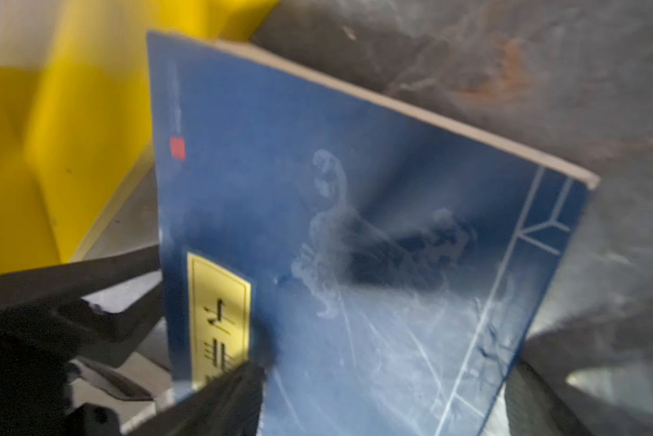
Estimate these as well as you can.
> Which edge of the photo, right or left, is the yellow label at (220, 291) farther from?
right
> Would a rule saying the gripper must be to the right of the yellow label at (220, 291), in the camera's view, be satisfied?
yes
